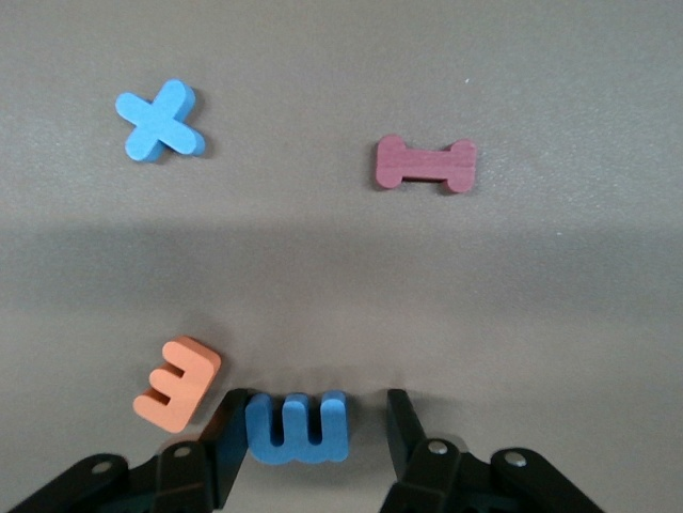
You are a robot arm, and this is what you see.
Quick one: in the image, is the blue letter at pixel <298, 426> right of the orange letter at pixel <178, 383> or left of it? right
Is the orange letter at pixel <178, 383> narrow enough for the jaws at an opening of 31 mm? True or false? true
